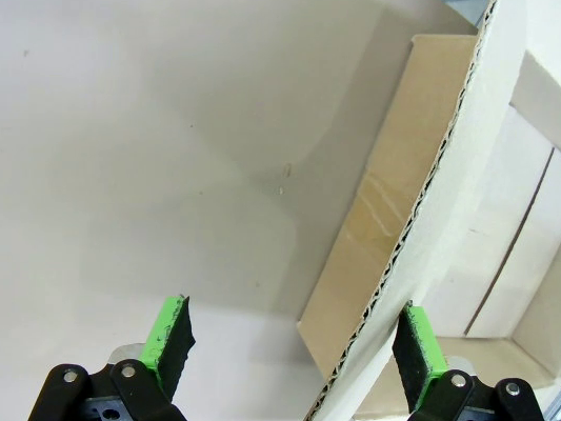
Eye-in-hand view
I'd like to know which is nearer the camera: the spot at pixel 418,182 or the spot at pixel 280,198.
the spot at pixel 418,182
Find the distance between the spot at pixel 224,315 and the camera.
~294 millimetres
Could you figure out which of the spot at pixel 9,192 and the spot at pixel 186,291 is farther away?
the spot at pixel 186,291
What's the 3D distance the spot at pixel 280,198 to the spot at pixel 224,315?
~104 millimetres
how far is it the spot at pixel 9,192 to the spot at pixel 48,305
~92 millimetres
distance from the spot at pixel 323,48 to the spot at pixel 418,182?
~108 millimetres
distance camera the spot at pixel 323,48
~242 millimetres
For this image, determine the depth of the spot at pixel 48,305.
~245 millimetres
